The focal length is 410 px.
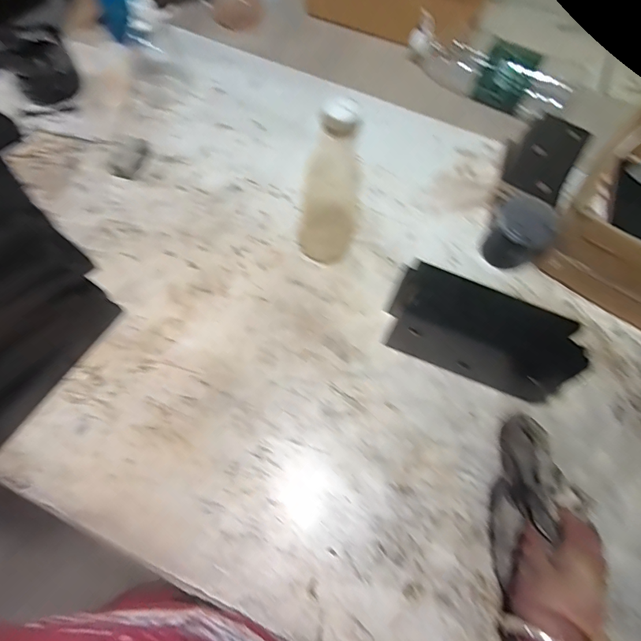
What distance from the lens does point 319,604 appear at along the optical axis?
1.338 feet

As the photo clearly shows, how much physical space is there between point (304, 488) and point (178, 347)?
0.236 meters

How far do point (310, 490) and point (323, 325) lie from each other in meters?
0.210

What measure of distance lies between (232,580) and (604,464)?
0.457m

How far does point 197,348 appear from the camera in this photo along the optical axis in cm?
52.9

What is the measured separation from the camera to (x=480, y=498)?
470 millimetres

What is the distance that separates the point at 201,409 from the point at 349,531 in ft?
0.714

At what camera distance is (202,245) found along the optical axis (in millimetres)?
617

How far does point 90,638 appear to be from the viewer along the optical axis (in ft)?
0.754

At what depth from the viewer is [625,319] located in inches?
23.95

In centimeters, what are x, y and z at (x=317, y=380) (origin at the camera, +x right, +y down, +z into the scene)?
(-0.3, 7.5, 51.8)

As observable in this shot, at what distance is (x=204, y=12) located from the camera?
0.932m

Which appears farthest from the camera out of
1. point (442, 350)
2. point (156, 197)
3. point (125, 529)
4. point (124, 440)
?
point (156, 197)

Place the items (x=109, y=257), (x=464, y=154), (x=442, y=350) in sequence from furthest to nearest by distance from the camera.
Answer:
1. (x=464, y=154)
2. (x=109, y=257)
3. (x=442, y=350)

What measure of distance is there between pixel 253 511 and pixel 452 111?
814 millimetres

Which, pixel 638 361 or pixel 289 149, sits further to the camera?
pixel 289 149

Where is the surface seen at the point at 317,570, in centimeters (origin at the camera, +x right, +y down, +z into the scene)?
(-0.3, 25.6, 42.1)

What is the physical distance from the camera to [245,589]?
41.2 cm

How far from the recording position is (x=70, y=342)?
1.558 ft

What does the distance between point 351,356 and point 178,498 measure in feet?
0.857

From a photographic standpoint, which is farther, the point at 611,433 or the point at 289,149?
the point at 289,149

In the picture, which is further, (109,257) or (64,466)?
(109,257)

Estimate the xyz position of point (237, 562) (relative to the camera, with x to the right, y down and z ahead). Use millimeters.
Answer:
(-86, 248, 422)
